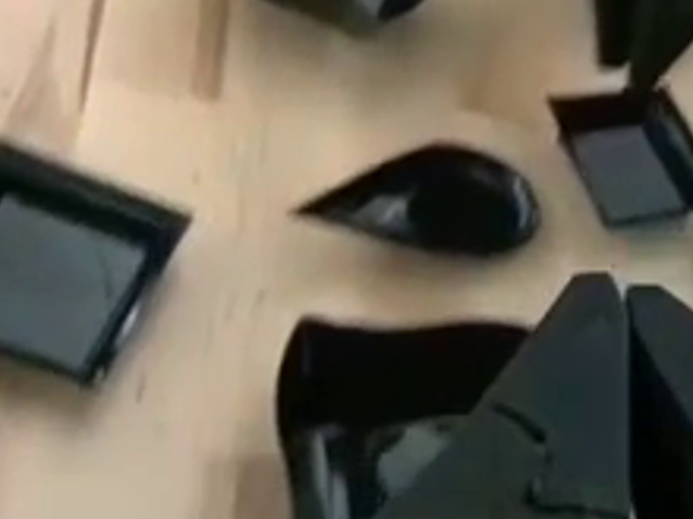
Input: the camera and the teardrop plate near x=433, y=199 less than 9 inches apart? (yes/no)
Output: no
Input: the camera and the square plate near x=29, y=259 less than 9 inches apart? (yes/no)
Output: no
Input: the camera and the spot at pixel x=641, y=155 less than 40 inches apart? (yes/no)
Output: yes
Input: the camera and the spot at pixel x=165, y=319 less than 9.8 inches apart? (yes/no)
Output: no
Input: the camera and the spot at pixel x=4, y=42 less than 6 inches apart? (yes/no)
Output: no
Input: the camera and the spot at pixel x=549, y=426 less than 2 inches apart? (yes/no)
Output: no
